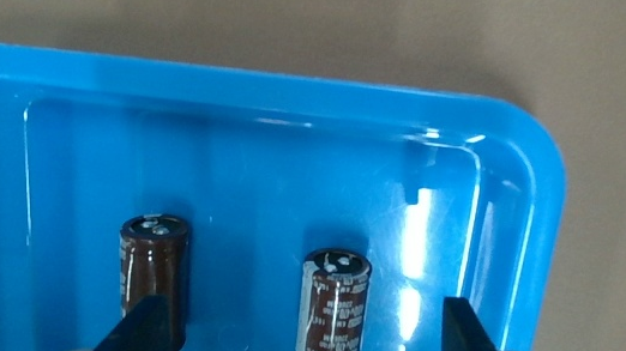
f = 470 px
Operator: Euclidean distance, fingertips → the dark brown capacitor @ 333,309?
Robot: 3.1 centimetres
